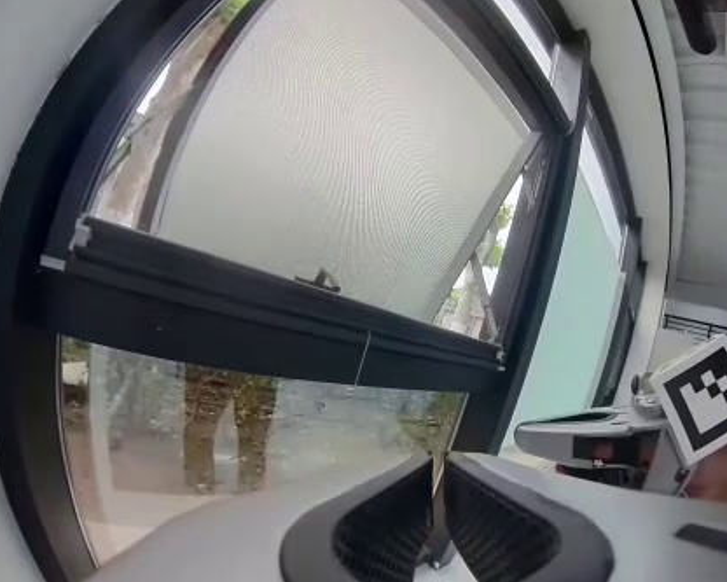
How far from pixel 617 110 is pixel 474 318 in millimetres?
1526

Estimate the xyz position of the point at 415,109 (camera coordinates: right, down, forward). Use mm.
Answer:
(105, -457, 601)

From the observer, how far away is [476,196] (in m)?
0.77

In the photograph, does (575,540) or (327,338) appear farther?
(327,338)

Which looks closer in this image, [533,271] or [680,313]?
[533,271]

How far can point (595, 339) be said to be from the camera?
133.4 cm

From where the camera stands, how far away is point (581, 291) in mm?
1052

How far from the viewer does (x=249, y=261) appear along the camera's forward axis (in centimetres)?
62.4

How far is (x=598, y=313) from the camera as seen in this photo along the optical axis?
4.230 ft

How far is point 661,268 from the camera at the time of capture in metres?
1.78

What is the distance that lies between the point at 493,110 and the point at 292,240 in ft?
2.23

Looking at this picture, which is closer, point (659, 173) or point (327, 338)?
point (327, 338)

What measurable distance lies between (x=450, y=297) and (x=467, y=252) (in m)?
0.16

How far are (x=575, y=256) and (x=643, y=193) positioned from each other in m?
1.29

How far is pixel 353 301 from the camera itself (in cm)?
38.8

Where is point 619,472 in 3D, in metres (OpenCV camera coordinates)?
(0.184, 0.135, 0.107)

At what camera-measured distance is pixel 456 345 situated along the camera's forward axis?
50.8 centimetres
